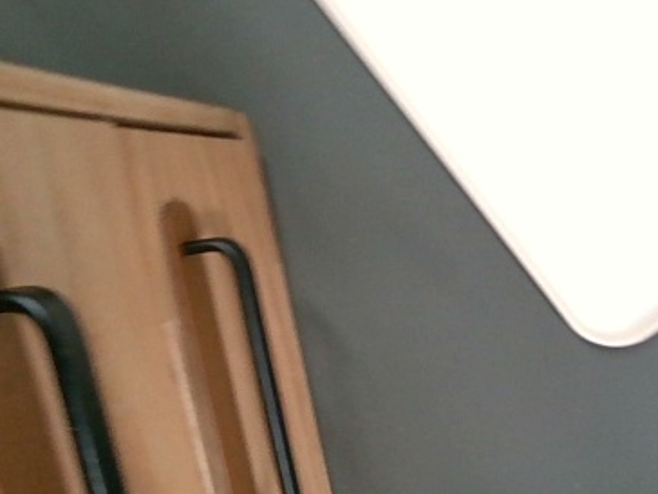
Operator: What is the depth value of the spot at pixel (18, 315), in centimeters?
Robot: Approx. 25.9 centimeters
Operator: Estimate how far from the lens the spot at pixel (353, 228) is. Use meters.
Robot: Approx. 0.486 meters
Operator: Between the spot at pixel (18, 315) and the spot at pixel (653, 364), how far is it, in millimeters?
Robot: Approx. 369 millimeters
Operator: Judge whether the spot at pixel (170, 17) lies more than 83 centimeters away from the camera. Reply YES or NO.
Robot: NO
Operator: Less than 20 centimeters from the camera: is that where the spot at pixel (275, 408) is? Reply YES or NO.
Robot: NO
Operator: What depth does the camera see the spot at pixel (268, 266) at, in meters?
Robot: Approx. 0.481 meters
